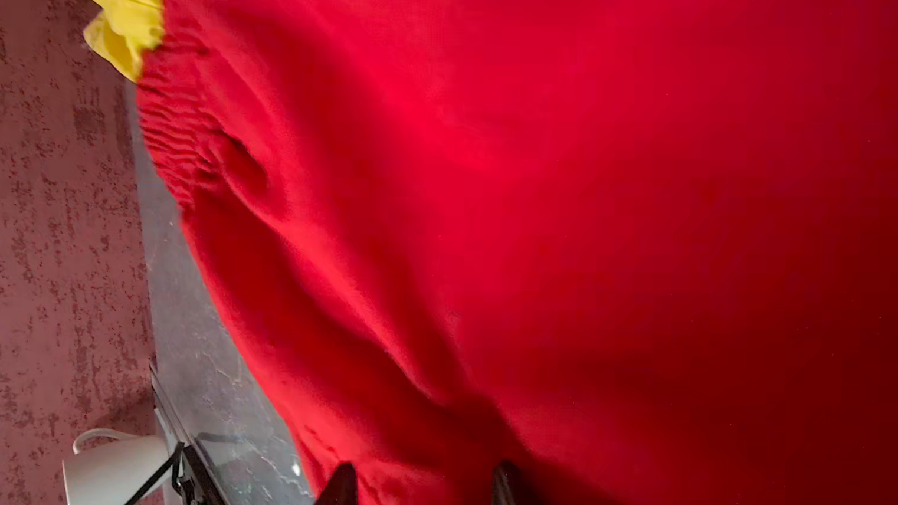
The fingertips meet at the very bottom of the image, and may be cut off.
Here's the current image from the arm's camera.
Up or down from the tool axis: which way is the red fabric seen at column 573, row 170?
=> up
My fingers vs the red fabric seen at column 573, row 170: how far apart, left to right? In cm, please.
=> 2.9 cm right
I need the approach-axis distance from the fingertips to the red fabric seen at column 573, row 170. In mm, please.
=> 8 mm
